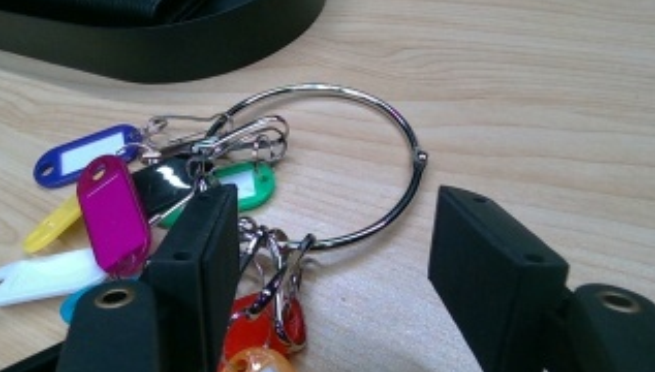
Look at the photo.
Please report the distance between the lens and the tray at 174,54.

206 mm, roughly.

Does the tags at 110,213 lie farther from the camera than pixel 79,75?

nope

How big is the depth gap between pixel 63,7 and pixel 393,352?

Depth difference is 123 mm.

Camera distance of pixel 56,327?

139 mm or so.

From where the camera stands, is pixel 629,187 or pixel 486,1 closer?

Should be pixel 629,187.

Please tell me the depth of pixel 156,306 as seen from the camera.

It's 66 mm away.

